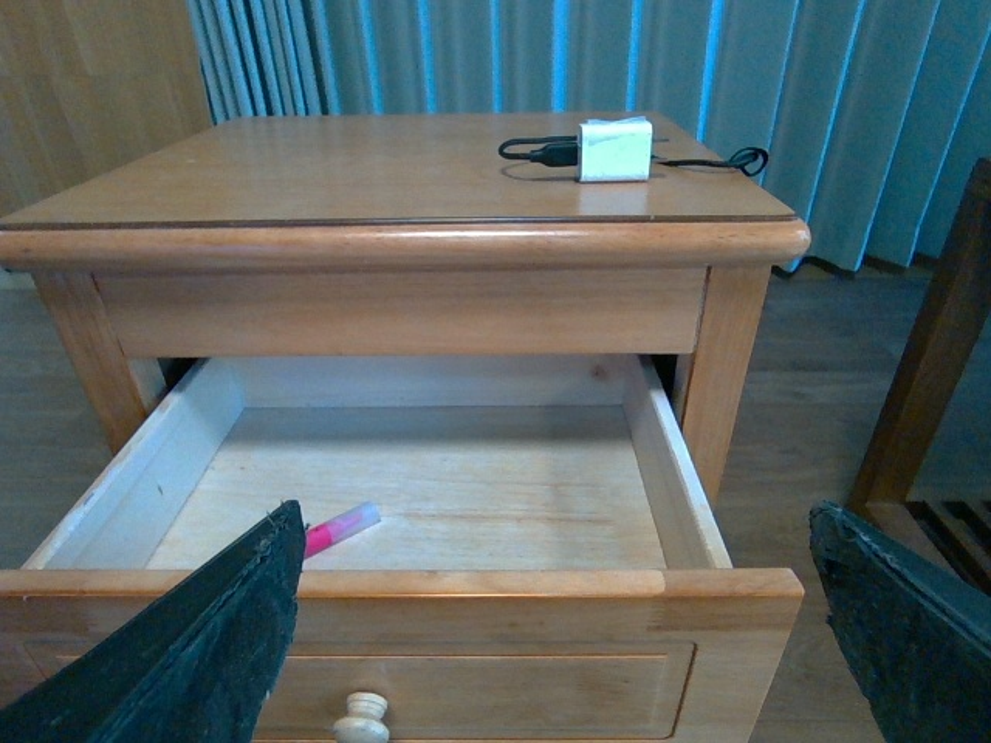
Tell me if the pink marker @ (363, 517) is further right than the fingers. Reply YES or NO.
NO.
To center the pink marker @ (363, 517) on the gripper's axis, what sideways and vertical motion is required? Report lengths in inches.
3.9 in left, 8.7 in down.
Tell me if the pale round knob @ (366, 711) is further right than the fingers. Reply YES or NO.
NO.
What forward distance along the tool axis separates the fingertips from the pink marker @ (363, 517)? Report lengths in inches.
9.4 in.
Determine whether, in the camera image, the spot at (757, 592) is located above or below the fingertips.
Below.
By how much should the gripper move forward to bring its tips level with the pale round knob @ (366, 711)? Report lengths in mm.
83 mm.
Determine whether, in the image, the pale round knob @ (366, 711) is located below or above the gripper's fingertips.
Below.
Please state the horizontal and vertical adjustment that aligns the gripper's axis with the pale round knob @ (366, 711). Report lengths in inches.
2.6 in left, 7.5 in down.
